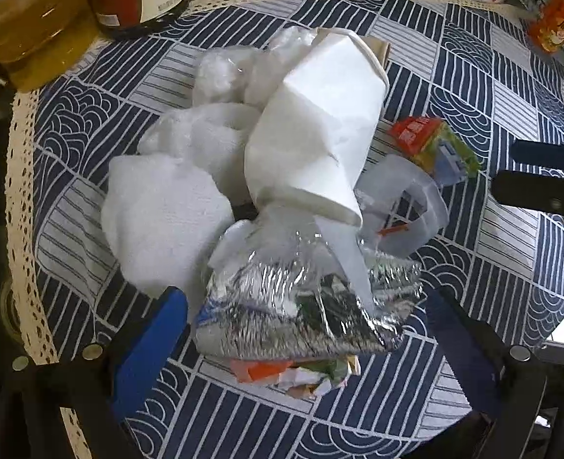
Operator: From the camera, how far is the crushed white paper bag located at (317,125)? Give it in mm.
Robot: 111 millimetres
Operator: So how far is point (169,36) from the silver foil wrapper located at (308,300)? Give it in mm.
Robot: 262 millimetres
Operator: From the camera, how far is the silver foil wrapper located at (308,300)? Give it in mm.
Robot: 104 millimetres
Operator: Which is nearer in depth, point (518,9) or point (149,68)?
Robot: point (149,68)
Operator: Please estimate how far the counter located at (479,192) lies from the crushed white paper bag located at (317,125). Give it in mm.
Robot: 177 millimetres
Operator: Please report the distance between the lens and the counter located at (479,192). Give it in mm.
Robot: 208 millimetres
